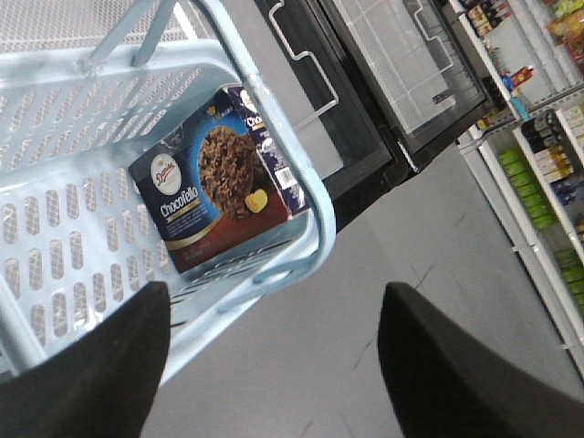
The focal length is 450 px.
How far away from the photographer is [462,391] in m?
0.074

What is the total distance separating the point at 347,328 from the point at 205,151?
63.32 inches

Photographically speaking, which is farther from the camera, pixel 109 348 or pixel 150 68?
pixel 150 68

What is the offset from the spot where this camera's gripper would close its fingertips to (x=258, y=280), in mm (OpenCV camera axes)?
(-16, 29, 206)

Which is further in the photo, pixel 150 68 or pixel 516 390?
pixel 150 68

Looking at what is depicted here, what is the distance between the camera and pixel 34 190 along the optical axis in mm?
385

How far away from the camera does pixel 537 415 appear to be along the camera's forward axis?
64 mm

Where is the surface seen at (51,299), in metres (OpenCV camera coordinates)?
(-0.185, 0.081, 0.367)

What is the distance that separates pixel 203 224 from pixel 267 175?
86 millimetres

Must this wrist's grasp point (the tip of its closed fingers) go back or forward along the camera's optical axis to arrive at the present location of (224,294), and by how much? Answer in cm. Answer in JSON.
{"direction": "forward", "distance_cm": 19.6}

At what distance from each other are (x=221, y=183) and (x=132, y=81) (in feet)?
0.361

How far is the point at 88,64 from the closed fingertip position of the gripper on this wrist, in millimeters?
248

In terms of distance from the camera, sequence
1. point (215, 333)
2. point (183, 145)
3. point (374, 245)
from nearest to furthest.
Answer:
point (215, 333) → point (183, 145) → point (374, 245)

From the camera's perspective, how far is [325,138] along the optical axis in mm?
843

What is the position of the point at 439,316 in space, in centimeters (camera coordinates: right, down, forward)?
(3.4, 2.5, 9.8)

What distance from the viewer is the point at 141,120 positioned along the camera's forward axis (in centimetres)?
43.0

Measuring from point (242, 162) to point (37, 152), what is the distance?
0.162 meters

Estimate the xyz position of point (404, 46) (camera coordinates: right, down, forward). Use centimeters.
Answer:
(32.8, -40.8, 120.0)

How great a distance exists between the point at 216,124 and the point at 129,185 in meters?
0.126

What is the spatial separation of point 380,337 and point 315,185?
0.429ft

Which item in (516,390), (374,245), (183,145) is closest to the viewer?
(516,390)

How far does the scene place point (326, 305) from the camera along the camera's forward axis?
1828 mm

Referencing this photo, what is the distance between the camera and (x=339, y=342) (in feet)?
5.920

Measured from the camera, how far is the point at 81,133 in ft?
1.250

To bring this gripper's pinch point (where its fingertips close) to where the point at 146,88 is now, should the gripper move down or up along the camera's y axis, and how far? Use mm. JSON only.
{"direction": "up", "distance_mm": 123}

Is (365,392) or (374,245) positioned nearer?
(365,392)

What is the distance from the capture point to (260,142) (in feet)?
1.227
